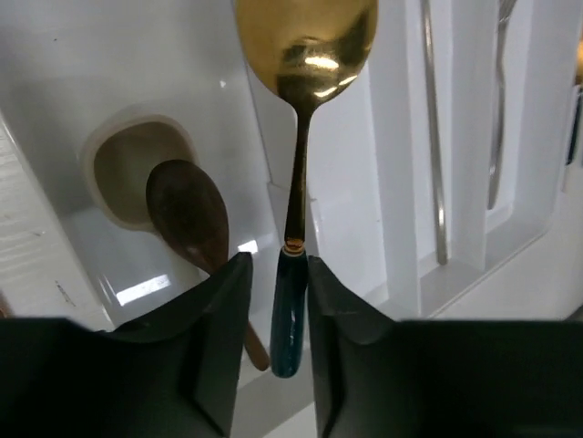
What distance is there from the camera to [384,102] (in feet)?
0.716

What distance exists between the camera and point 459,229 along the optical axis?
306 millimetres

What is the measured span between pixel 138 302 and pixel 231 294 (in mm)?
108

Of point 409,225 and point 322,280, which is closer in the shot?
point 322,280

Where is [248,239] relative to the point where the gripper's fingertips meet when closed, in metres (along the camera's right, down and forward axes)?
(-0.019, -0.007, 0.061)

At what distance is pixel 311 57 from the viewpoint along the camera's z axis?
0.119 metres

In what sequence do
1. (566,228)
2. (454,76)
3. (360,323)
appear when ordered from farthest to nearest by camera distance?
(566,228), (454,76), (360,323)

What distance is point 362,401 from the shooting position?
4.6 cm

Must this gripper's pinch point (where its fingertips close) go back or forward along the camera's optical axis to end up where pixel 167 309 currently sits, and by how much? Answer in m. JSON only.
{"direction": "back", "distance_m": 0.062}

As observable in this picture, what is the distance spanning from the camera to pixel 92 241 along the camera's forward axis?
167mm

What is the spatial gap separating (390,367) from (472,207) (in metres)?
0.292

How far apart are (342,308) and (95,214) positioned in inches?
5.12

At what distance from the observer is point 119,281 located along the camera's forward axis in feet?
0.586

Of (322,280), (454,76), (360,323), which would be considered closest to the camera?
(360,323)

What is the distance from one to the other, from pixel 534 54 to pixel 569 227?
28.2cm

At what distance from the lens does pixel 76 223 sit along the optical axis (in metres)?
0.161

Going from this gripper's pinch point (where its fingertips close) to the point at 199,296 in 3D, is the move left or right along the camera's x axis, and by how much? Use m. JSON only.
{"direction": "left", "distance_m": 0.019}

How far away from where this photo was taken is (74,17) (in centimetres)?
13.9

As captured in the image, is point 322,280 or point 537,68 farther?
point 537,68

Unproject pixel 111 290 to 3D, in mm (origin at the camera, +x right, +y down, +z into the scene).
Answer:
(-90, 34, 179)

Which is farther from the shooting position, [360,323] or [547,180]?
[547,180]

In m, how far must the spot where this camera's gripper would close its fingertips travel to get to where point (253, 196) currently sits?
0.064

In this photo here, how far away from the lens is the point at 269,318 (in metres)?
0.237

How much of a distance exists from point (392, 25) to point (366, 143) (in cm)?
6.9

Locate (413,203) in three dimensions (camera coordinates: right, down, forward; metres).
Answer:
(0.080, -0.012, 0.236)

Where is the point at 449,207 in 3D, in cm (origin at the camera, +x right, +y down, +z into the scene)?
(13.4, -1.3, 30.3)

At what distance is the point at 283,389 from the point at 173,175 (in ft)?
0.547
